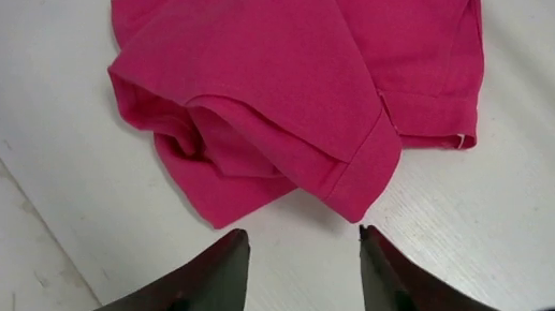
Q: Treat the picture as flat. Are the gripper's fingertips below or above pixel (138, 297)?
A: above
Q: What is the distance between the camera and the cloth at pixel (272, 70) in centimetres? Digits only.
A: 32.3
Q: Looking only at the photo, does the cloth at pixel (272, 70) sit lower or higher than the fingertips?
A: higher
